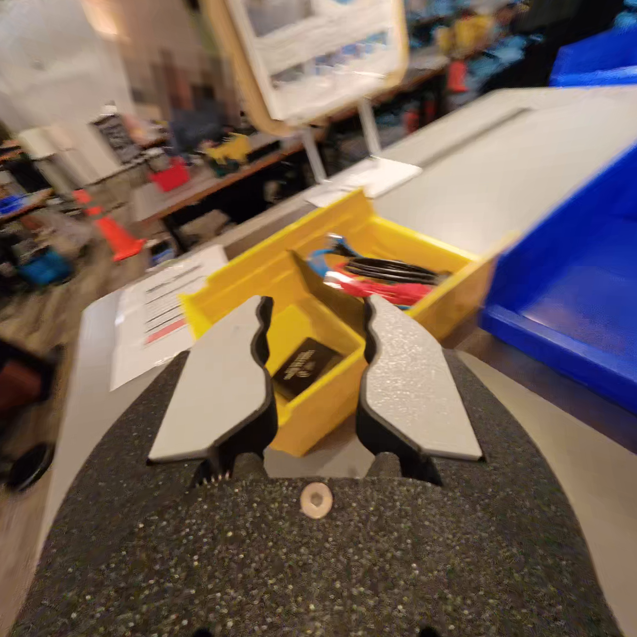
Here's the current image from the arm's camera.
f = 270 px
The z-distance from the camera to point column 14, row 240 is 298.3 centimeters.
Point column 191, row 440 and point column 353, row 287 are 21.3 centimeters apart.
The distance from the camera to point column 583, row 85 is 64.0 centimeters.
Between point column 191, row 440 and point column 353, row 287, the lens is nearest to point column 191, row 440.
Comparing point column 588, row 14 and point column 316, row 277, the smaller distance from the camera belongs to point column 316, row 277.
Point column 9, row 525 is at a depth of 125.6 centimeters.
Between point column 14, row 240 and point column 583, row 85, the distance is 467.1 centimeters.
